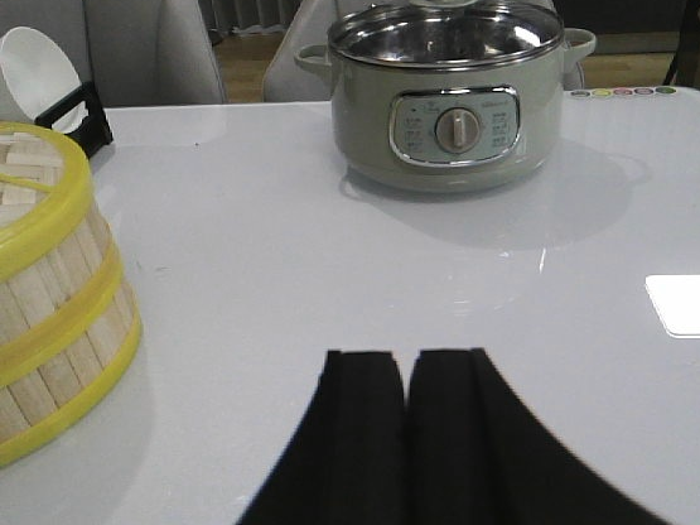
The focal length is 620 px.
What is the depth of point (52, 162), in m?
0.406
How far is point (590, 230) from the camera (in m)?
0.558
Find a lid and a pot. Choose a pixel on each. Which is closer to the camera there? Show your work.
Lid: at (447, 10), depth ≈ 60.0 cm
Pot: at (447, 91), depth ≈ 53.7 cm
Compare the depths: 53.7 < 60.0
Closer: pot
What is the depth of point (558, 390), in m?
0.398
